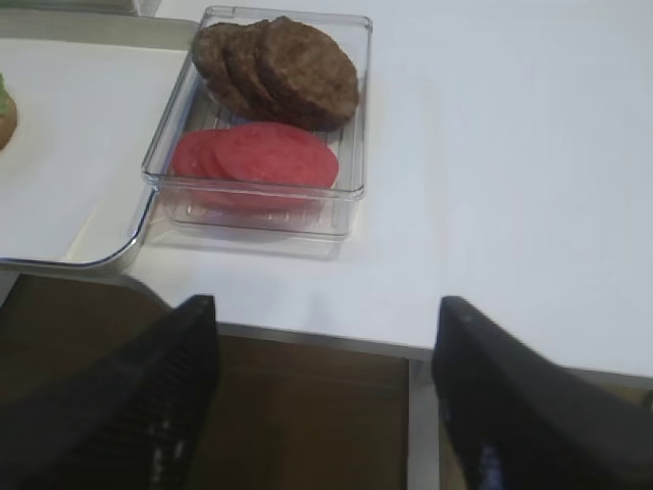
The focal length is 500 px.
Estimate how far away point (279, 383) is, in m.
1.015
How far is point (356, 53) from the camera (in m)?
0.413
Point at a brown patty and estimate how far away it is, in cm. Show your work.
Position in the image: (304, 68)
Opposite edges: (264, 29), (351, 117)
Size in pixels = √((351 - 264)² + (117 - 29)²) = 124 px
True size ≈ 8.8 cm
Distance from the camera = focal length · true size / size in pixels = 500 · 8.8 / 124 = 35.5 cm
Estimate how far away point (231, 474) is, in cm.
91.6
